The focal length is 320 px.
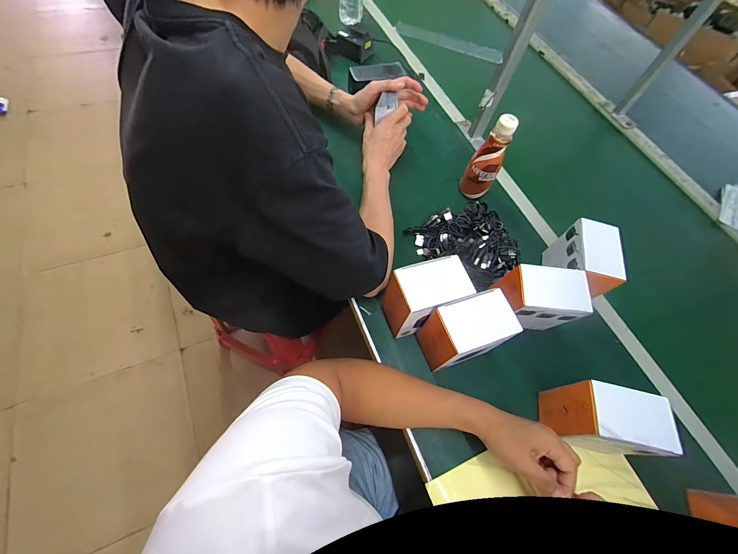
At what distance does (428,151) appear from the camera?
0.704 meters

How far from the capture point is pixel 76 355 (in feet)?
3.518

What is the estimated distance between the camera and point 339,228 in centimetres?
40.9

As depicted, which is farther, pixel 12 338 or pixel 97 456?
pixel 12 338

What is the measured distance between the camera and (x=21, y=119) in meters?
1.487

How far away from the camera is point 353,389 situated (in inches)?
15.81

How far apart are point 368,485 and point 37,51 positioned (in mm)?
2823

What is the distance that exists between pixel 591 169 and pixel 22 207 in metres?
2.138

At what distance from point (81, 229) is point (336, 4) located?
1.277 m

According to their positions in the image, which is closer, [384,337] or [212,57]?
[212,57]

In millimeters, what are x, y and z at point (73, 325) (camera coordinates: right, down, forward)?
(-1049, 173, 1125)

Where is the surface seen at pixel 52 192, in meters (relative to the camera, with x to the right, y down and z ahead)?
(-1.318, -0.354, 1.320)

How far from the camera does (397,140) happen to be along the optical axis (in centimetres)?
63.2

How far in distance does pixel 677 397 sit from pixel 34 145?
2.311 m

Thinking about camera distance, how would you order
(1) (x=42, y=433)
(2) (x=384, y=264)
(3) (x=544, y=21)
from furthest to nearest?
(3) (x=544, y=21) > (1) (x=42, y=433) > (2) (x=384, y=264)

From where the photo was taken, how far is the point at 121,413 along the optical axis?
1021 millimetres

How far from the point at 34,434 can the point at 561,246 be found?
1509 mm

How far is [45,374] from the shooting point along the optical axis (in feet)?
3.420

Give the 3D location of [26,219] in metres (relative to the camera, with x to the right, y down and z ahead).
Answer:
(-1.399, -0.237, 1.292)

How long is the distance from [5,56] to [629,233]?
3.070m

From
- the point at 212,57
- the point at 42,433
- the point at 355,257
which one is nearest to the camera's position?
the point at 212,57

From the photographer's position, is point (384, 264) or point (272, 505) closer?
point (272, 505)

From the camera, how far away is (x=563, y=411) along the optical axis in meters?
0.416
